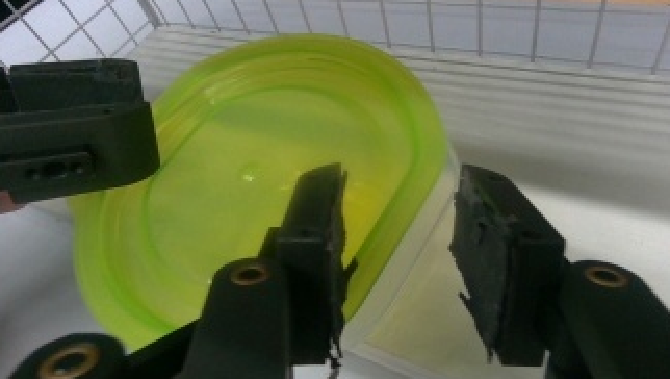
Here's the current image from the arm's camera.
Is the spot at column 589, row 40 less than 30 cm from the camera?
Yes

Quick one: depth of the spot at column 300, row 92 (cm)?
Roughly 15.2 cm

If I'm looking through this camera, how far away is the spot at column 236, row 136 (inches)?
Roughly 6.4 in

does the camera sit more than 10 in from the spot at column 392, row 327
No

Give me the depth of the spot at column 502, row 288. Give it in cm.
Roughly 7.5 cm

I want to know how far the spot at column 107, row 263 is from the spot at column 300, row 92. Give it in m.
Roughly 0.083 m

